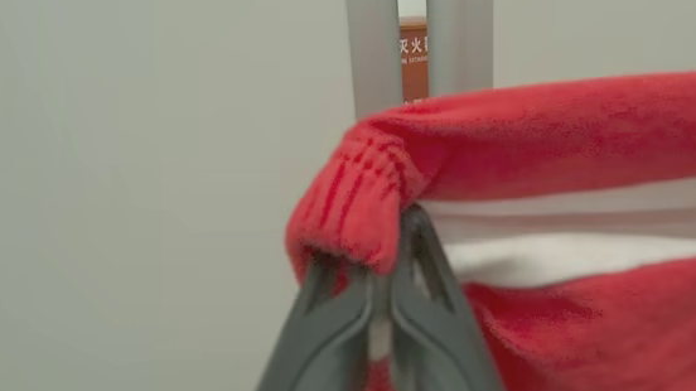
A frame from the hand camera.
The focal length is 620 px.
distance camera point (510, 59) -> 0.368 m
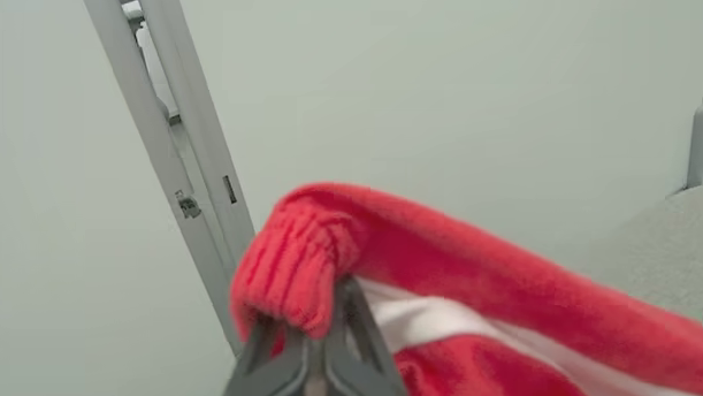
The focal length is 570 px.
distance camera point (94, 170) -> 0.567 m
